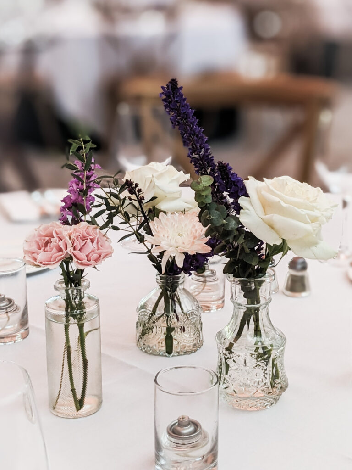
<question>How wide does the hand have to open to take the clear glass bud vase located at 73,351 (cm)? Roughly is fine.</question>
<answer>5 centimetres</answer>
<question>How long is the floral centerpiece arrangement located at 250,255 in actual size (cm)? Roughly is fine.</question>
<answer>30 centimetres</answer>
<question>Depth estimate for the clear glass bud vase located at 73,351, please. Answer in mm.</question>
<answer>875 millimetres</answer>
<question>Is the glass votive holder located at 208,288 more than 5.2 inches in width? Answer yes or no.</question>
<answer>no</answer>
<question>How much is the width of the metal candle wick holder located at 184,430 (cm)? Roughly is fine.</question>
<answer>3 centimetres</answer>
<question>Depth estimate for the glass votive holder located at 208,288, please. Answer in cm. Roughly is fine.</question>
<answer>113 centimetres</answer>
